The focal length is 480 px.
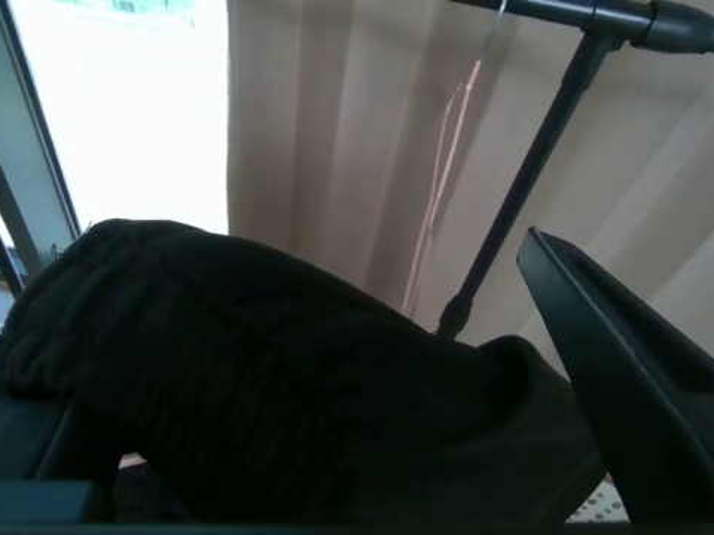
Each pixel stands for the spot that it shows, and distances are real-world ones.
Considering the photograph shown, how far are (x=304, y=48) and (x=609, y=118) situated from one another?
0.455m

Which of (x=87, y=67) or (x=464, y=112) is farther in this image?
(x=87, y=67)

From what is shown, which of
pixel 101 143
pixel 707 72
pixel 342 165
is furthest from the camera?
pixel 101 143

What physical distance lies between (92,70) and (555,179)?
97.4 cm

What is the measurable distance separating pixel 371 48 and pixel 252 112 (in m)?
0.241

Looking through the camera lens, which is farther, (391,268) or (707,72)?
(391,268)

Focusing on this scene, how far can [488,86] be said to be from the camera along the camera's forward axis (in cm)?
71.6

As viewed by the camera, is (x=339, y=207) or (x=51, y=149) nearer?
(x=339, y=207)

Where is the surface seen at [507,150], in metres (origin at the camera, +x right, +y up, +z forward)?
(0.228, 0.178, 0.758)

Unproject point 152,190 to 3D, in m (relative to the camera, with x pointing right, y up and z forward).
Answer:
(-0.545, 0.203, 1.230)

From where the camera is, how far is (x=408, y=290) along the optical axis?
0.995 m

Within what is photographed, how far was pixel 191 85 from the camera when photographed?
38.89 inches

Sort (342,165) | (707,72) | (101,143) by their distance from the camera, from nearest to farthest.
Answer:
(707,72) < (342,165) < (101,143)

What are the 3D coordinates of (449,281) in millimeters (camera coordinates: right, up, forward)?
(177, -28, 949)

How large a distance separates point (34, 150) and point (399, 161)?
0.969m

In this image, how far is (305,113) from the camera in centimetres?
82.4

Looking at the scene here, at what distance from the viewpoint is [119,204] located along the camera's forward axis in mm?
1284

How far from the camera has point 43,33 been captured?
3.184 feet

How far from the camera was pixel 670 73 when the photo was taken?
64.2cm

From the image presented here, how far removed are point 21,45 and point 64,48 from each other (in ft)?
0.392

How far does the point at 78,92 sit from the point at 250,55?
1.832ft

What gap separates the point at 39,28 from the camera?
964 mm

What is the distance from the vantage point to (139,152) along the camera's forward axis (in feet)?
3.762
